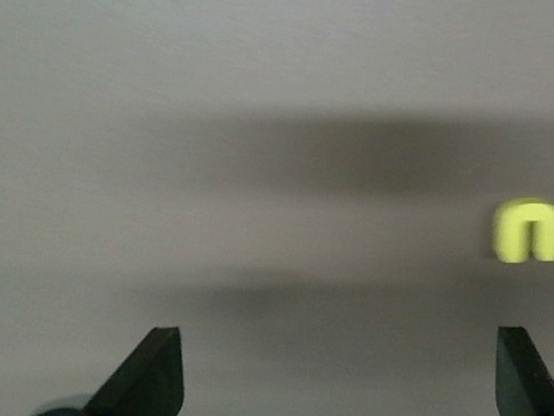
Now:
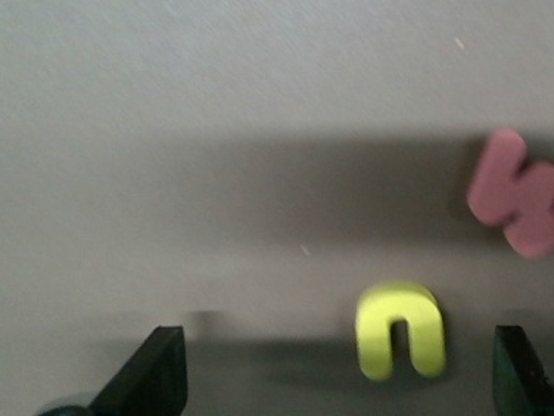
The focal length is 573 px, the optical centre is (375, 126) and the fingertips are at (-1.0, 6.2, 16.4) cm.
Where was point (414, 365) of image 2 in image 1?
[543, 252]
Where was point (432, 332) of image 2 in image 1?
out of view
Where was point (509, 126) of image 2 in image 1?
out of view
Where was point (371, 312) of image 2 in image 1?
[508, 218]
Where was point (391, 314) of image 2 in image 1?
[525, 219]
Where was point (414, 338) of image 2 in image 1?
[545, 233]
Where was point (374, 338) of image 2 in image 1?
[511, 235]
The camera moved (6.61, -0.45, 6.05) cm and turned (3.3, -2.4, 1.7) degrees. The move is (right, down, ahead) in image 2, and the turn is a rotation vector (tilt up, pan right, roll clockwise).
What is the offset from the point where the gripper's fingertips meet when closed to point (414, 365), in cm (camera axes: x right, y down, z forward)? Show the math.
In image 1: (543, 252)
Lens distortion: small
Without the rotation = (543, 252) rotated by (-3.3, 2.4, -1.7) degrees = (576, 283)
Parallax in x = 576 - 414 = 162 px
Pixels from centre = 576 - 375 = 201 px
Depth = (focal length * move right - pixels from centre * move ahead) / parallax = (573 * 6.61 - 201 * 6.05) / 162 = (3787.53 - 1216.05) / 162 = 2571.48 / 162 = 15.9 cm
Right of the camera = (x - centre x) * depth / focal length = (414 - 375) * 15.9 / 573 = 1.1 cm
Down from the camera = (y - centre y) * depth / focal length = (365 - 126) * 15.9 / 573 = 6.6 cm
From the fingertips = (right, down, depth) - fingertips = (1.1, 6.6, 15.9) - (-1.0, 6.2, 16.4) = (2.1, 0.4, -0.5) cm
If I closed now, would that point be between the fingertips? maybe
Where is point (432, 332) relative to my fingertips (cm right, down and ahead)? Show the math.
In image 1: out of view, so can't triangulate
Depth by eye ~ 15.6 cm
Right of the camera = (x - centre x) * depth / focal length = (432 - 375) * 15.6 / 573 = 1.6 cm
Down from the camera = (y - centre y) * depth / focal length = (332 - 126) * 15.6 / 573 = 5.6 cm
From the fingertips = (right, down, depth) - fingertips = (1.6, 5.6, 15.6) - (-1.0, 6.2, 16.4) = (2.6, -0.6, -0.8) cm
If I closed now, would that point be between the fingertips? maybe
